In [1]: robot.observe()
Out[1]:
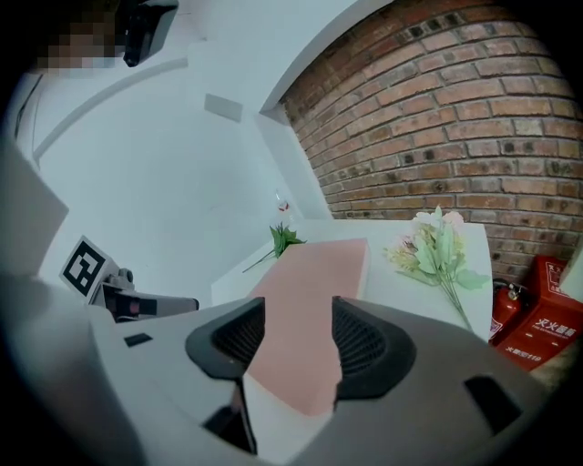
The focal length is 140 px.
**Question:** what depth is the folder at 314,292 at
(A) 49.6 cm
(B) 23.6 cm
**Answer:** B

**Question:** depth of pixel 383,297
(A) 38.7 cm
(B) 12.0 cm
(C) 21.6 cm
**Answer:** C

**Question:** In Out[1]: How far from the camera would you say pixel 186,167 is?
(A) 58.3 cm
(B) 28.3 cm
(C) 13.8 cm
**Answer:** A

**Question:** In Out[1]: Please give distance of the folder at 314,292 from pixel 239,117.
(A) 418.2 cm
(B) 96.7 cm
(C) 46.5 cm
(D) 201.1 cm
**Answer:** B

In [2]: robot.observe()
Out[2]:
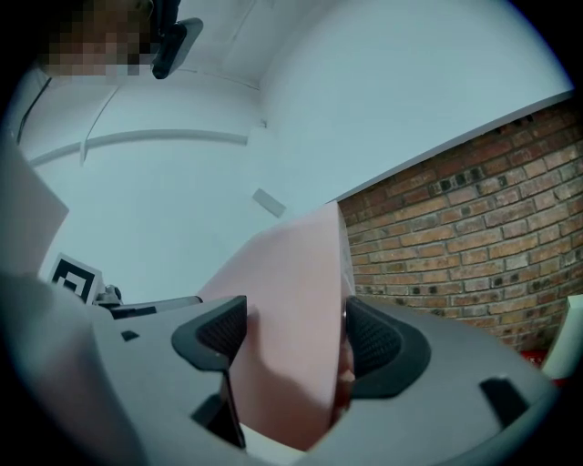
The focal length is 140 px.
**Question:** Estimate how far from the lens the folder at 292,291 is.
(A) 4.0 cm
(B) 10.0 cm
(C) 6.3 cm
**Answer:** B

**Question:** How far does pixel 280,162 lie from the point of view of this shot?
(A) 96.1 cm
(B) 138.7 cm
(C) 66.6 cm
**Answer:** A

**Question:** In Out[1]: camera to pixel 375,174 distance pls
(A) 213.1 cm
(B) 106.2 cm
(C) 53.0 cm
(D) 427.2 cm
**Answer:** C

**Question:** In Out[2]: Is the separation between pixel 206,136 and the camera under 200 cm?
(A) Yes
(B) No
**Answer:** A

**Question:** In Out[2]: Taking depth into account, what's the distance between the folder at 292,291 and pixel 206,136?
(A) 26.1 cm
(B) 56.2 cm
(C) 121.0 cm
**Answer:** C

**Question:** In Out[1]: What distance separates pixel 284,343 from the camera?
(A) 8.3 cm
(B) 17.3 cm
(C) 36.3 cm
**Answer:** B

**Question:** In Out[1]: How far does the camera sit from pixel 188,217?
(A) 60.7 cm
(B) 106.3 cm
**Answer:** A

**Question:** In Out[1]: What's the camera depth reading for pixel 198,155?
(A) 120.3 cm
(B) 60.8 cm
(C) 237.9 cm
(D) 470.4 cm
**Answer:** B

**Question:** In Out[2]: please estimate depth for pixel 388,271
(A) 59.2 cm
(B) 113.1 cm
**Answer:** A

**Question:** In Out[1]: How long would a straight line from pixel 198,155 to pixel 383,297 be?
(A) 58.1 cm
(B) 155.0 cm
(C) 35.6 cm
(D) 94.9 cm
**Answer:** D

